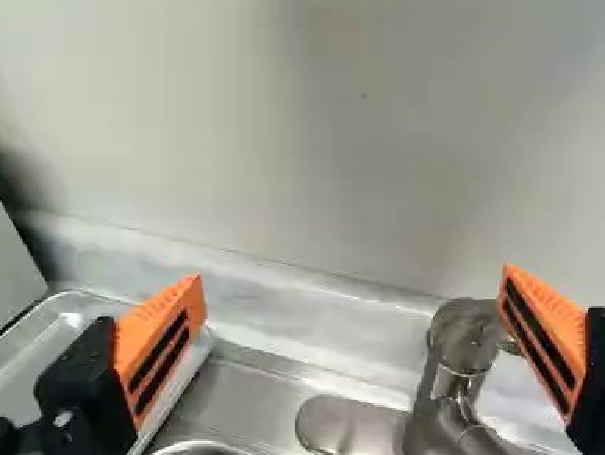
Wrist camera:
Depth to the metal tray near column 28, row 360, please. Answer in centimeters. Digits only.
47.8
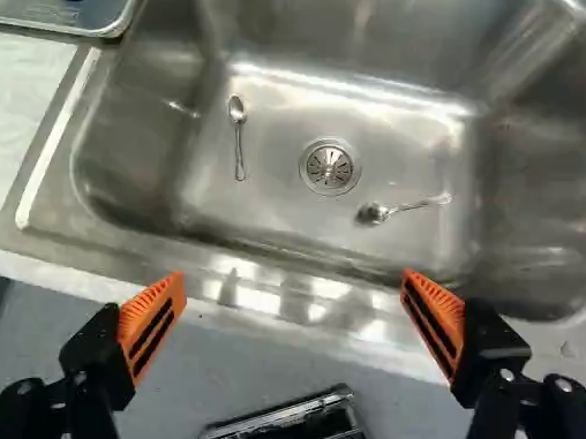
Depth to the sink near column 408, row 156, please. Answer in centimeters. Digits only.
49.8
